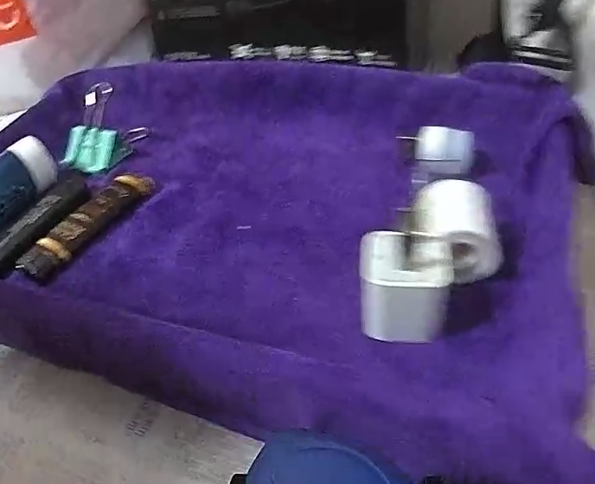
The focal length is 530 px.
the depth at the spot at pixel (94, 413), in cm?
The camera is 17.8 centimeters from the spot at pixel (94, 413).
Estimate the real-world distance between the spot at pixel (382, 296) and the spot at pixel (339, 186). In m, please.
~0.100 meters
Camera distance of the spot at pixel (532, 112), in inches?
Depth: 9.8 inches.
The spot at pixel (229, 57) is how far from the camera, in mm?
That's 407 millimeters.
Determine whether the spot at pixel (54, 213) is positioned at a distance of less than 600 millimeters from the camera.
yes
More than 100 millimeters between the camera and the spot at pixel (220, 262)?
yes
